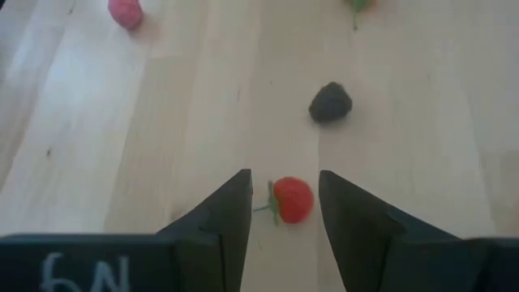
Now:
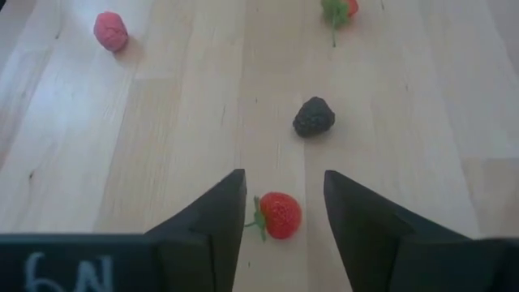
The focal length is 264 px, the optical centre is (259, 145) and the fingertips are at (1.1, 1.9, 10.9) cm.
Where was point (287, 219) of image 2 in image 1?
[299, 205]
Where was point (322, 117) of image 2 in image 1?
[339, 103]
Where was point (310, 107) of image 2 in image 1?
[328, 93]
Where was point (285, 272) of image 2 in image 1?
[296, 256]
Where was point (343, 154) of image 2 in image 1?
[359, 141]
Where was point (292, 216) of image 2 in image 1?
[304, 202]
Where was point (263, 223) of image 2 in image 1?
[276, 207]
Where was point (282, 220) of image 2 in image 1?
[294, 205]
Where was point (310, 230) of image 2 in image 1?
[320, 216]
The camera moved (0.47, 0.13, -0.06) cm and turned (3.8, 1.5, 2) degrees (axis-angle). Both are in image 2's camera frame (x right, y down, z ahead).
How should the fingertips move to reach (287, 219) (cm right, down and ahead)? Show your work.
Same point in image 1: (299, 205)
Lens distortion: small
Without the rotation = (299, 205) rotated by (-3.8, -1.5, -2) degrees = (295, 222)
Shift in x = 295 - 287 = 8 px, too small to triangulate
Estimated depth ≈ 14.6 cm
Right of the camera = (x - centre x) * depth / focal length = (287 - 259) * 14.6 / 264 = 1.5 cm
Down from the camera = (y - centre y) * depth / focal length = (219 - 145) * 14.6 / 264 = 4.1 cm
Offset = (right, down, depth) - fingertips = (1.5, 4.1, 14.6) - (1.1, 1.9, 10.9) = (0.4, 2.2, 3.7) cm
Would closing now pinch that exact spot? no
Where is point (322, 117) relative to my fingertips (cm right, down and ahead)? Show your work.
Same point in image 1: (339, 103)
Lens distortion: small
Without the rotation = (339, 103) rotated by (-3.8, -1.5, -2) degrees = (330, 118)
Shift in x = 330 - 322 = 8 px, too small to triangulate
Estimated depth ≈ 16.4 cm
Right of the camera = (x - centre x) * depth / focal length = (322 - 259) * 16.4 / 264 = 3.9 cm
Down from the camera = (y - centre y) * depth / focal length = (117 - 145) * 16.4 / 264 = -1.7 cm
Offset = (right, down, depth) - fingertips = (3.9, -1.7, 16.4) - (1.1, 1.9, 10.9) = (2.8, -3.6, 5.5) cm
Would closing now pinch that exact spot? no
